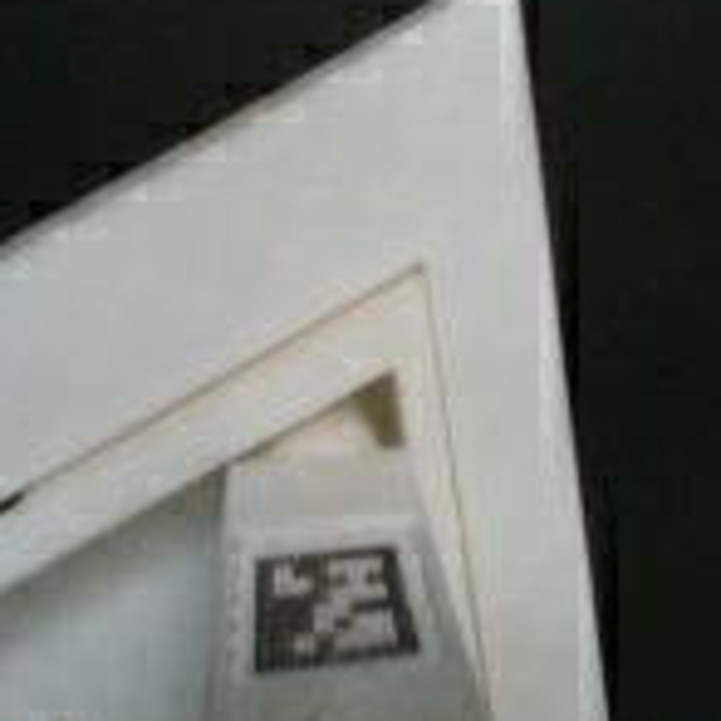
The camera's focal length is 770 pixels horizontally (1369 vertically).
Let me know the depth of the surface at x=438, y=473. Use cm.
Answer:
13.1 cm
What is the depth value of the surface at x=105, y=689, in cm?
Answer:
15.9 cm
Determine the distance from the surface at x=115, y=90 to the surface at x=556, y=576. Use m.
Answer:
0.094 m
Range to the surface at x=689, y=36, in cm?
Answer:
15.3 cm
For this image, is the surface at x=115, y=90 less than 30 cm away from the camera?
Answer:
yes
